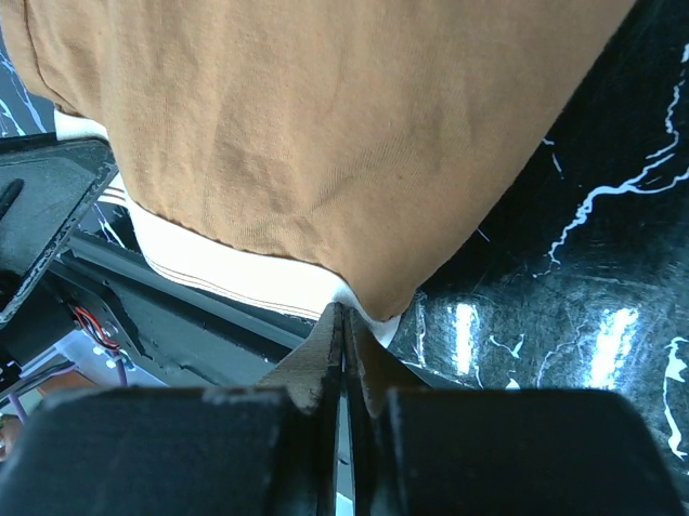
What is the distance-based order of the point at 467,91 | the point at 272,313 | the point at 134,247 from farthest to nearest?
the point at 134,247 → the point at 272,313 → the point at 467,91

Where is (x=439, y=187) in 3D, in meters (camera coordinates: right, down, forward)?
(0.023, -0.017, 0.101)

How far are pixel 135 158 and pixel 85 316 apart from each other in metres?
0.27

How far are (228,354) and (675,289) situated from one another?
22.1cm

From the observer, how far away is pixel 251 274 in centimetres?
16.2

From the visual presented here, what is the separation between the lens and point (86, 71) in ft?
0.48

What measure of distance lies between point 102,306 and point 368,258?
27.7 centimetres

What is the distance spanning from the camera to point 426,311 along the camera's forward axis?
134 millimetres

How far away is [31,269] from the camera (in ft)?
0.57

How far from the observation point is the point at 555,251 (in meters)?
0.10

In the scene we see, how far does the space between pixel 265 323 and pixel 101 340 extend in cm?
23.8

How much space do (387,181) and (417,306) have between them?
0.05 metres

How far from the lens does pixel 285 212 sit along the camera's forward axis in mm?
133

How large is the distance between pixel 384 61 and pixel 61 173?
0.449 ft

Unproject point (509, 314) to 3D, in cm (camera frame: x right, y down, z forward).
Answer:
(4.5, 1.5, 11.6)

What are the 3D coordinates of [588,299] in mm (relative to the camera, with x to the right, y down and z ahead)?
(58, 10, 99)

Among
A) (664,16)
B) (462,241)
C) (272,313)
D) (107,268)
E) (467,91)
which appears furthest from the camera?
(107,268)

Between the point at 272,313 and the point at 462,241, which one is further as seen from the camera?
the point at 272,313

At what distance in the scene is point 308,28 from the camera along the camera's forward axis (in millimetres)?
95

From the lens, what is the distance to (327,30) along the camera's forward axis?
0.09 metres

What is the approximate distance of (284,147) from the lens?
0.12m

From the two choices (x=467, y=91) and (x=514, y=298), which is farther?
(x=514, y=298)

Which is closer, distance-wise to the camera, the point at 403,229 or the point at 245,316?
the point at 403,229
